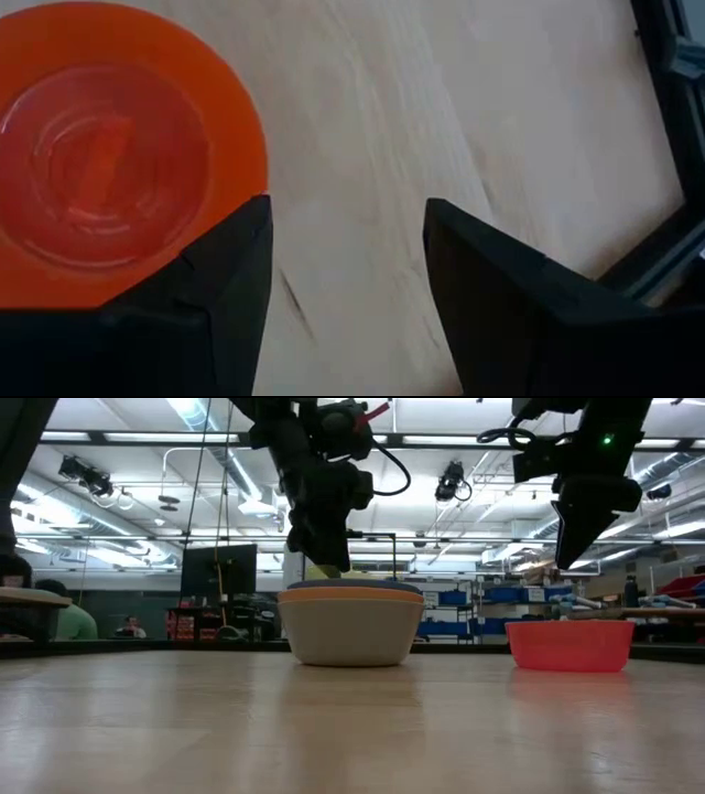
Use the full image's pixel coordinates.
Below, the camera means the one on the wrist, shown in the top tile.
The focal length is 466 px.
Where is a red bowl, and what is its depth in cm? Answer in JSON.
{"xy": [74, 153], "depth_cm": 19.3}
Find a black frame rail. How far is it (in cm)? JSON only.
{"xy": [682, 52], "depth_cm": 31.0}
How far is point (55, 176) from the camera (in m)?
0.192
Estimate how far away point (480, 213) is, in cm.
28.0
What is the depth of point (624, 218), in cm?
32.7
